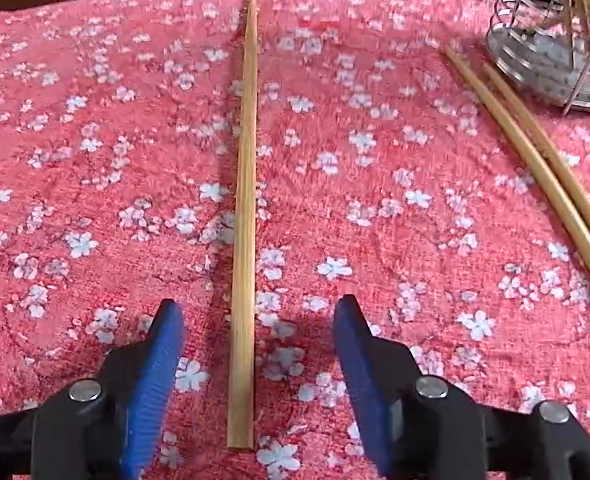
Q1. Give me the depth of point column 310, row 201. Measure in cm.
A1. 15.7 centimeters

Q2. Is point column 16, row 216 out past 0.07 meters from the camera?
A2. Yes

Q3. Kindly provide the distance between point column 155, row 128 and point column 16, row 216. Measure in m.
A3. 0.072 meters

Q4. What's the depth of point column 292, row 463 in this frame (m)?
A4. 0.105 meters

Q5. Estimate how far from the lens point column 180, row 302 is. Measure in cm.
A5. 13.1 centimeters

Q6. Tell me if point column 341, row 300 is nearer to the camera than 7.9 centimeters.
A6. No

